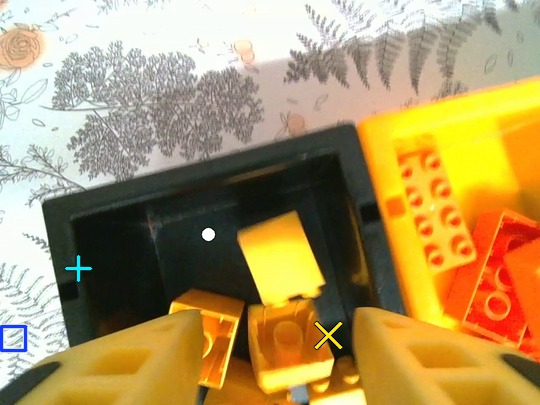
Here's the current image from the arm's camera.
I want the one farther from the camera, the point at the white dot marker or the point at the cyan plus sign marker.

point at the white dot marker

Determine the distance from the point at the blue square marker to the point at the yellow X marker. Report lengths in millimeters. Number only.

185

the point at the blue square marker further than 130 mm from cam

yes

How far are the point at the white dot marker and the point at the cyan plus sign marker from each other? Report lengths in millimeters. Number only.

83

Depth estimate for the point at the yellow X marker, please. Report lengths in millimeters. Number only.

188

